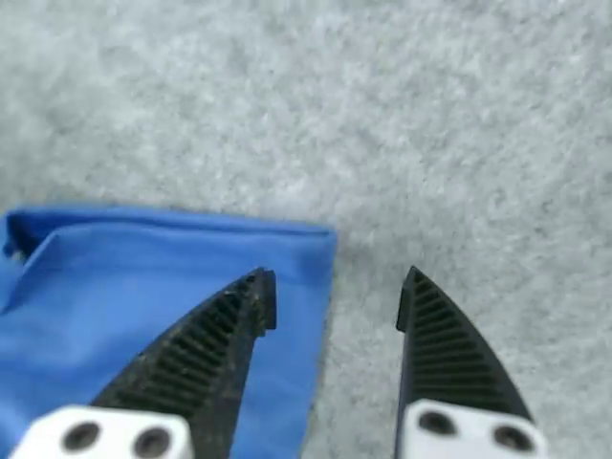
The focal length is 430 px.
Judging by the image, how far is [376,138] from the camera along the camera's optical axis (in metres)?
0.121

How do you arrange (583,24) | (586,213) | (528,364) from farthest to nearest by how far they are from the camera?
(528,364), (586,213), (583,24)

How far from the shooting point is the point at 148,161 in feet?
0.415

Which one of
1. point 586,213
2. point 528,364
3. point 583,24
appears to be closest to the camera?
point 583,24

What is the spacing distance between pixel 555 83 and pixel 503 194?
0.032 meters

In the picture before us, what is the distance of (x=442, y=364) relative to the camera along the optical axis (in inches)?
3.61

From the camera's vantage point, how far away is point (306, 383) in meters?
0.165

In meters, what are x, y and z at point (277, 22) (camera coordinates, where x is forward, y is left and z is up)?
(0.109, 0.006, 0.050)

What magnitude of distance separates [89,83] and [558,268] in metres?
0.150

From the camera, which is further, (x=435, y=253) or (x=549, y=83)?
(x=435, y=253)

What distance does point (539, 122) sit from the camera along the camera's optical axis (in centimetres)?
11.9

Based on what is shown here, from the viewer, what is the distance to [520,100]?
0.381ft

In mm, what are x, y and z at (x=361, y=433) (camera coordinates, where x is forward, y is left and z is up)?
(178, -24, -85)

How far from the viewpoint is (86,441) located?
7.2 cm

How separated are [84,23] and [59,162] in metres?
0.040

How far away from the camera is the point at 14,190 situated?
5.20 inches

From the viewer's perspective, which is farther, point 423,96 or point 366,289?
point 366,289

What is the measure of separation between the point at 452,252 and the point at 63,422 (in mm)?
112

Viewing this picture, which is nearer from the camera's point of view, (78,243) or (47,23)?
(47,23)

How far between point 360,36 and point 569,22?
0.169 feet

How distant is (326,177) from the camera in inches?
5.00

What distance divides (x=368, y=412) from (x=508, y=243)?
8.6 centimetres

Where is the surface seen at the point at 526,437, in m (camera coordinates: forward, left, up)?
(0.073, -0.038, -0.036)
